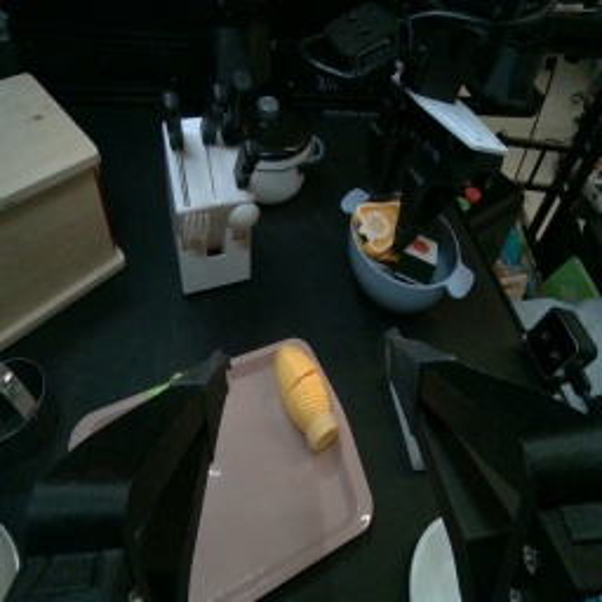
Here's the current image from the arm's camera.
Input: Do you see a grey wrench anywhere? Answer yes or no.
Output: No
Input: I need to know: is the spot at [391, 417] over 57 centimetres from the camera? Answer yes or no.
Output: No
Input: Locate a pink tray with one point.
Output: [259, 483]
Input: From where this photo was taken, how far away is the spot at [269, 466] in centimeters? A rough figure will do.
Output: 34 centimetres
